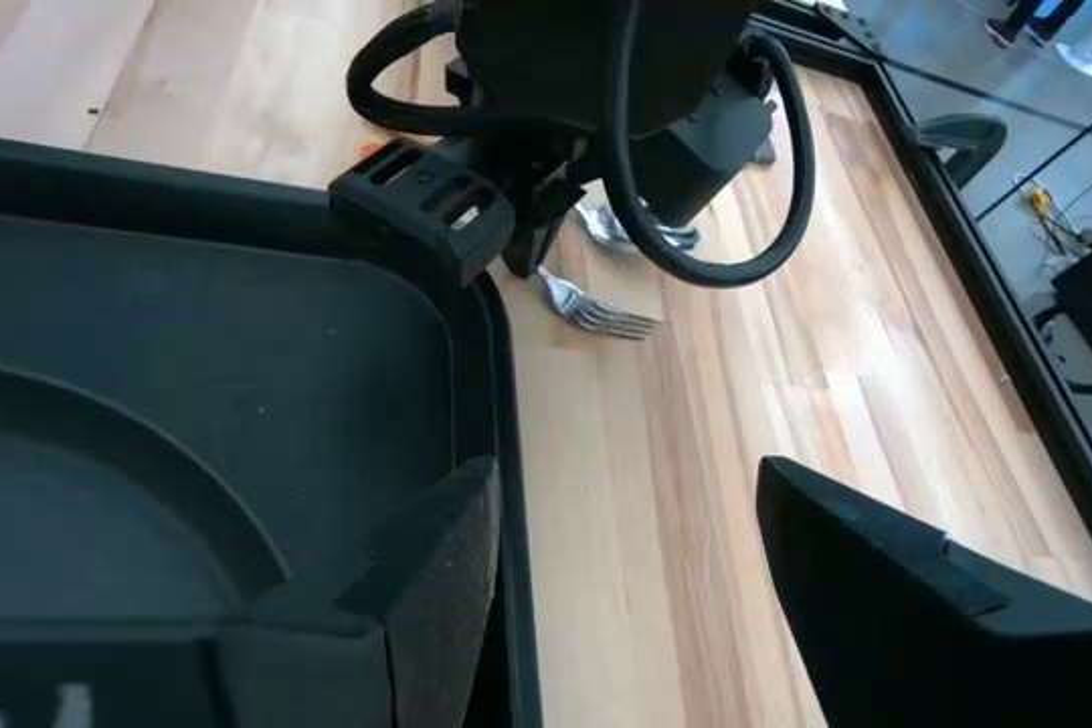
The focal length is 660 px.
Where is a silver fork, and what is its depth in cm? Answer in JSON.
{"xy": [577, 306], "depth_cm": 32.8}
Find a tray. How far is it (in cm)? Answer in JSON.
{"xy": [223, 383], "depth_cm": 24.6}
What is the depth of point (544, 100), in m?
0.15
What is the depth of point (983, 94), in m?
2.82
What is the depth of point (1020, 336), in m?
0.43
